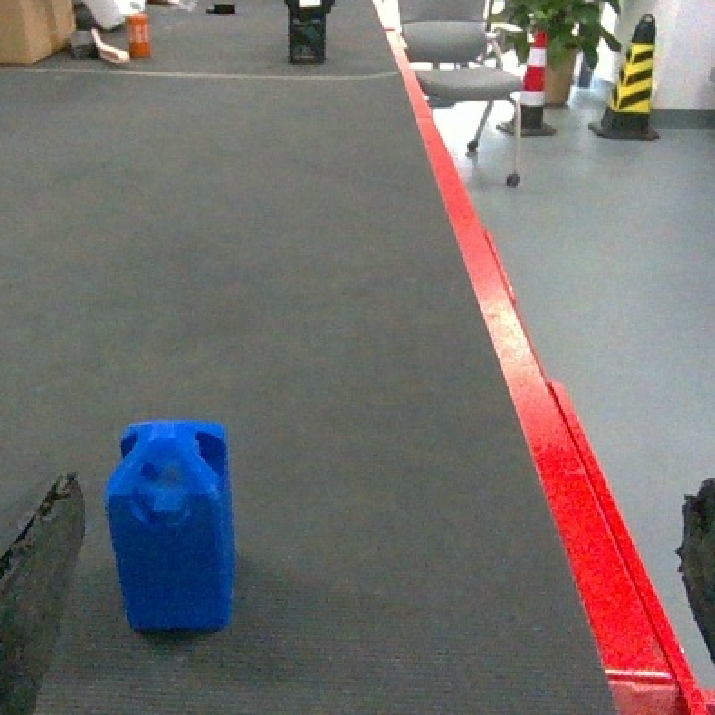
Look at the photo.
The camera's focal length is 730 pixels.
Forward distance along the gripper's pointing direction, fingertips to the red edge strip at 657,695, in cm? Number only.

11.2

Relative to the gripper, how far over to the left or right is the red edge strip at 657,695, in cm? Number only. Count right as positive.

13.7

